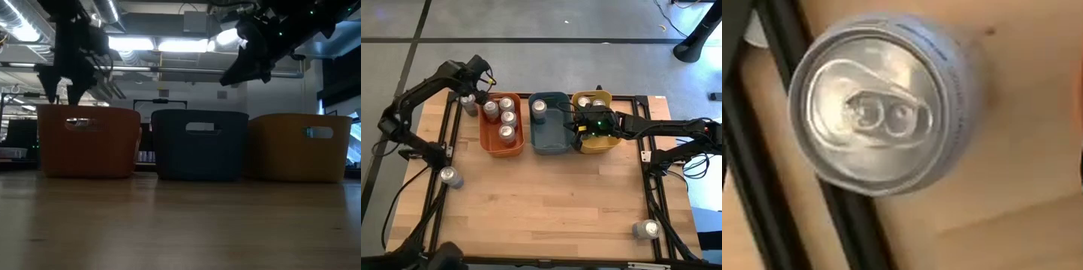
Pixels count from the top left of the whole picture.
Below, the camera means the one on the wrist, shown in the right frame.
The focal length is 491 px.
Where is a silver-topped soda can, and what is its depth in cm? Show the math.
Location: (882, 103)
Endpoints: (792, 105), (970, 105)
Size in the image = 970 - 792 = 178 px
Physical size ≈ 5.4 cm
Depth = focal length × physical size / size in the image = 491 × 5.4 / 178 = 14.9 cm
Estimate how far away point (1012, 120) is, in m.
0.253
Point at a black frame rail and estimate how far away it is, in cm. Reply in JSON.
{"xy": [795, 246], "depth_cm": 30.4}
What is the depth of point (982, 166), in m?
0.261
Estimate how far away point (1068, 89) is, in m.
0.242
